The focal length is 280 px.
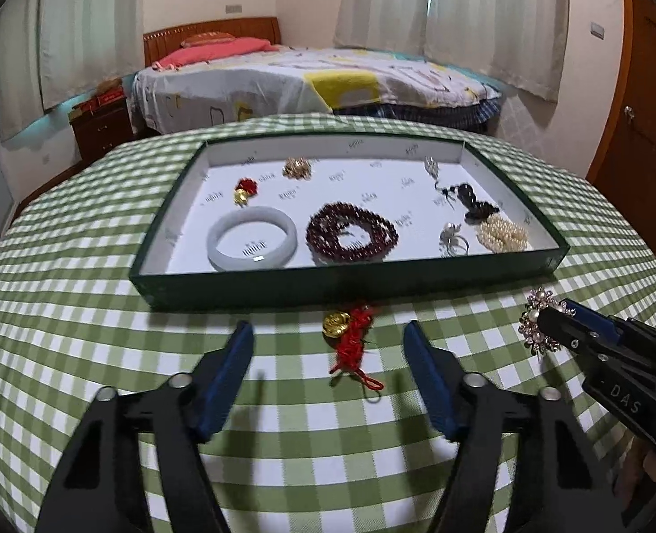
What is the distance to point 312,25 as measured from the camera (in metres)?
1.770

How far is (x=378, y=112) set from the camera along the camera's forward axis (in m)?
0.612

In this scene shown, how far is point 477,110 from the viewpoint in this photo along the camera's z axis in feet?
3.573

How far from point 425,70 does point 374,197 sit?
119.5cm

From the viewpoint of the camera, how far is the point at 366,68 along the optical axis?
2.232ft

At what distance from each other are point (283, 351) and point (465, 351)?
108 millimetres

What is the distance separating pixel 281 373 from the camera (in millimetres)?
139

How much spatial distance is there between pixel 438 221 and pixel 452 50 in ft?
5.649

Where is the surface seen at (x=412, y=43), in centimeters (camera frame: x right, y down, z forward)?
(55.9, -145.8, 130.6)

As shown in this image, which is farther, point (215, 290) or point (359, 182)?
point (359, 182)

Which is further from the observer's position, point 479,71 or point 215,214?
point 479,71

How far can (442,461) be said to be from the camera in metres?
0.104

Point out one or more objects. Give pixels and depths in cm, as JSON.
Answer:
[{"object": "red knot charm", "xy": [351, 340], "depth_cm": 14.3}]

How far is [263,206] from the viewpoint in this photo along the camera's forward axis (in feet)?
0.729

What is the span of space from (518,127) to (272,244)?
5.857 feet

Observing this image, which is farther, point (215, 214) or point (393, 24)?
point (393, 24)

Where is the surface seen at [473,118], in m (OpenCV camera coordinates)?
(0.745, -0.747, 1.114)

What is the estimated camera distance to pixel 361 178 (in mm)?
279
